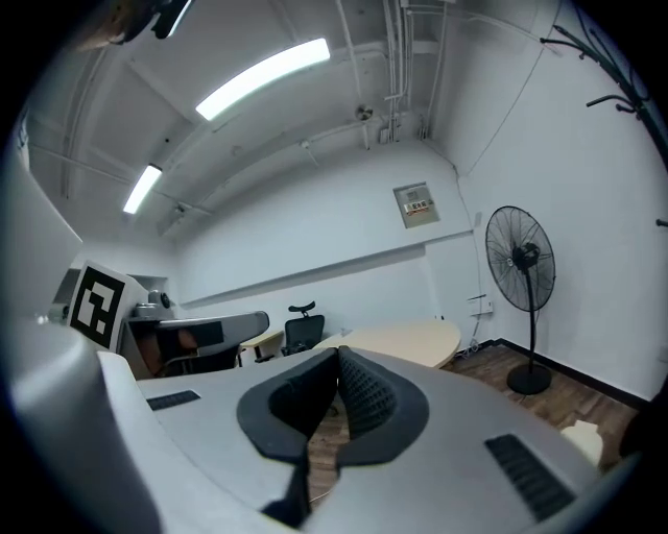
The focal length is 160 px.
Input: Estimate the distance between the camera and the spot at (422, 181).
Output: ~2.0 metres
Input: Camera distance of the spot at (379, 141)?
Output: ~2.2 metres
Input: Looking at this photo, would you say the spot at (238, 301) is nearer to the camera than the spot at (357, 277)? Write 1 for yes and 0 for no.
Output: 0
Input: So how far away from us is the spot at (289, 226) in this picture?
Output: ~2.4 metres
